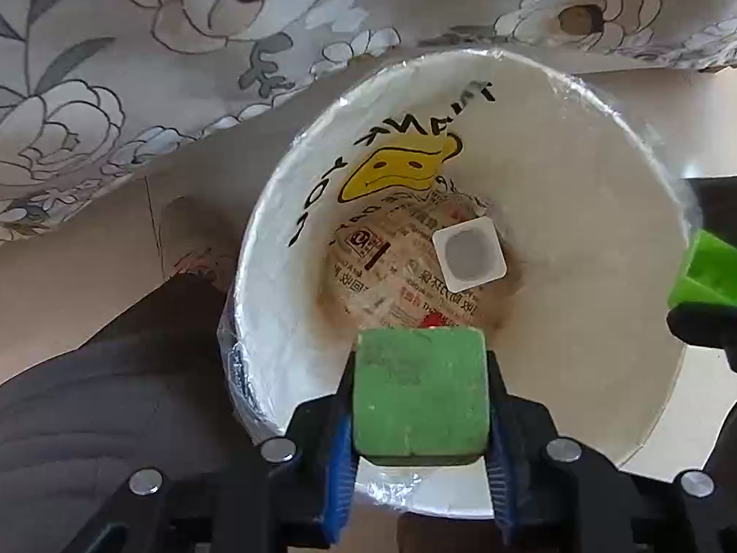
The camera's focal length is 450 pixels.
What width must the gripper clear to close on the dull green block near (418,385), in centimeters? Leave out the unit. 3.0
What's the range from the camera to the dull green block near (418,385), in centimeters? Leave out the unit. 9.5
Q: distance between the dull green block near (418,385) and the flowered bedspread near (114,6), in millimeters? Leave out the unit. 120
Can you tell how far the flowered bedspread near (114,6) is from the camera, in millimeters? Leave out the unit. 79
